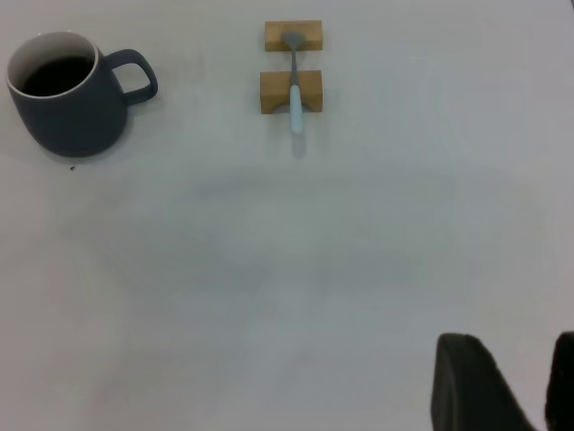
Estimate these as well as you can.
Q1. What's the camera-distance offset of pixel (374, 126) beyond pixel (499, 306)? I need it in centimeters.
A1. 9.2 centimeters

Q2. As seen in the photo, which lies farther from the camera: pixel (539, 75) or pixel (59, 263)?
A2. pixel (539, 75)

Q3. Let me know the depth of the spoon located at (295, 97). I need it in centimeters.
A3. 55.5 centimeters

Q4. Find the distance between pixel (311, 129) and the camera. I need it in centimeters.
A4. 57.9 centimeters

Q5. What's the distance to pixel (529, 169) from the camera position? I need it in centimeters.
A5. 55.5 centimeters

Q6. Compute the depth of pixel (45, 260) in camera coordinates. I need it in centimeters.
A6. 51.0 centimeters

